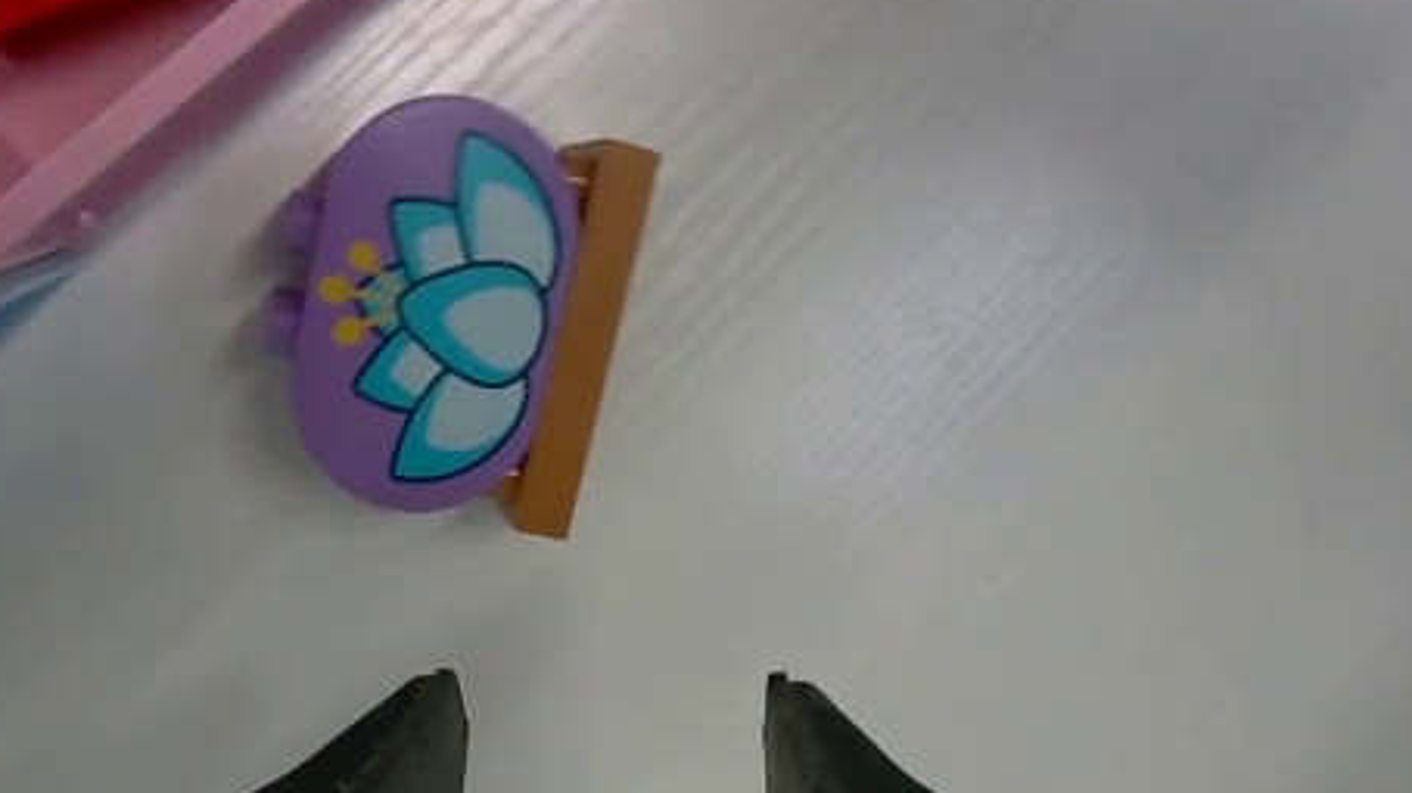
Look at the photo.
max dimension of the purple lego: 6.2 centimetres
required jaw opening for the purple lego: 3.8 centimetres
